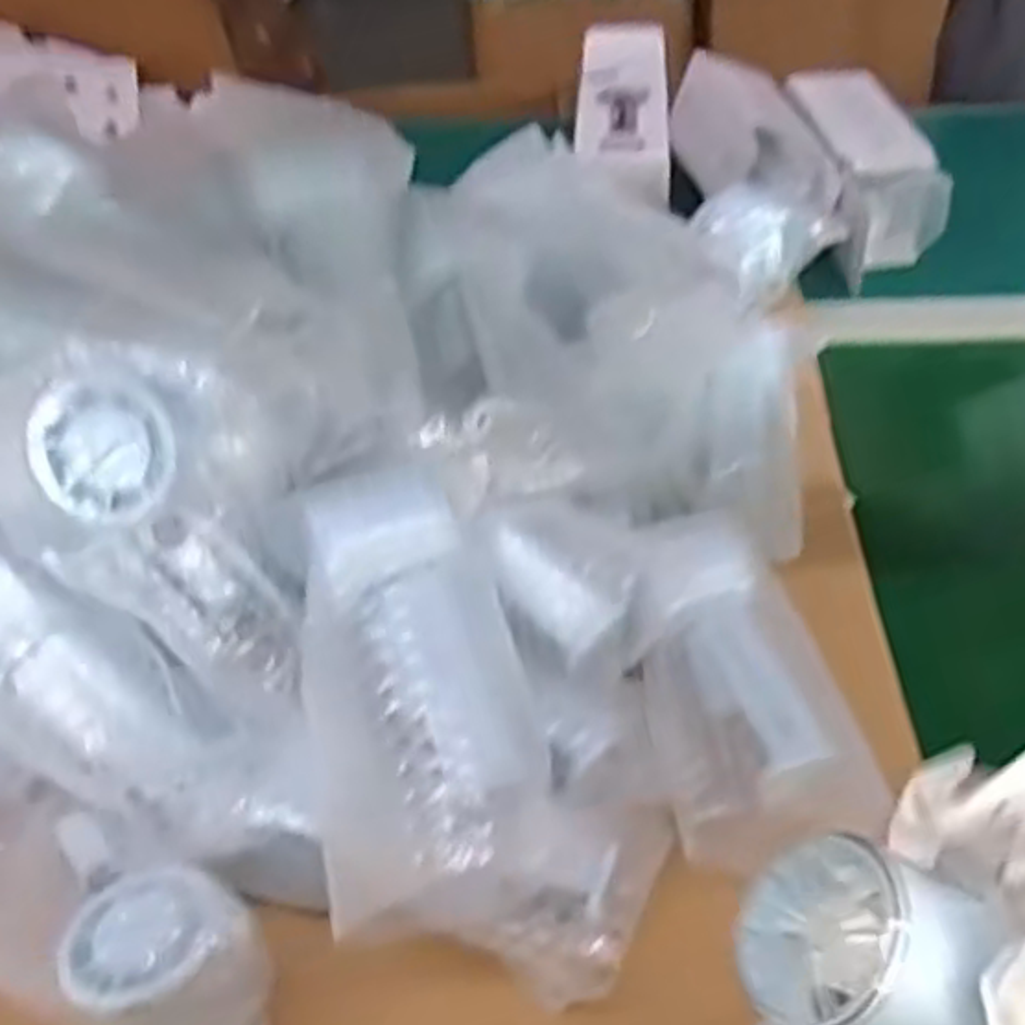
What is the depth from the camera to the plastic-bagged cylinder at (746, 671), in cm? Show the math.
Opposite edges: (681, 516), (783, 849)
Real span across the view ≈ 15.8 cm
Span in the image = √((783 - 681)² + (849 - 516)²) = 348 px
Focal length ≈ 1130 px
Distance from the camera = focal length · real span / span in the image = 1130 · 15.8 / 348 = 51.3 cm
